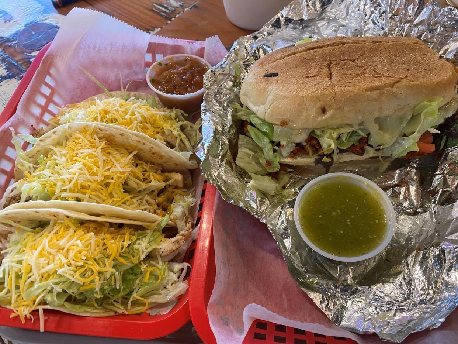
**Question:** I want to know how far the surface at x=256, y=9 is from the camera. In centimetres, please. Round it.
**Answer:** 35

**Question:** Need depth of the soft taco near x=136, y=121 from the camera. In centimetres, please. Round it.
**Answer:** 26

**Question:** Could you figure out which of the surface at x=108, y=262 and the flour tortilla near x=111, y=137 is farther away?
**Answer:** flour tortilla near x=111, y=137

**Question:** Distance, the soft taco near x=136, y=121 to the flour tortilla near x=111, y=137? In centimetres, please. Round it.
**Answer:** 2

